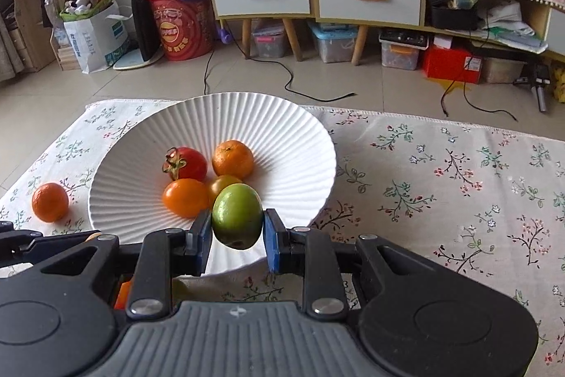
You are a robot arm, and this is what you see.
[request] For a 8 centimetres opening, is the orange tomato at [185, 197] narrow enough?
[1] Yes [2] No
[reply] [1]
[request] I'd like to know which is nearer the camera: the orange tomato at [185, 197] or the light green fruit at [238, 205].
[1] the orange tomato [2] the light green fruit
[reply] [2]
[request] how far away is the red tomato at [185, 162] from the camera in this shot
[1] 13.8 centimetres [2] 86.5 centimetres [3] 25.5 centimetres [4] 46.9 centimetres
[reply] [3]
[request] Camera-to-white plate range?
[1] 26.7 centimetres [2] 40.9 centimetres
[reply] [1]
